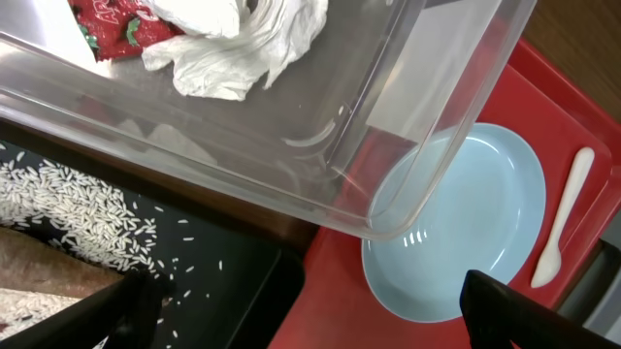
From the fingertips, the distance to the pale blue plate located at (473, 232) comes to twenty-six centimetres.
Relative to the end effector, the white spoon located at (548, 266) falls on the right.
The approach depth from the fingertips to the white spoon located at (548, 266) is about nineteen centimetres.
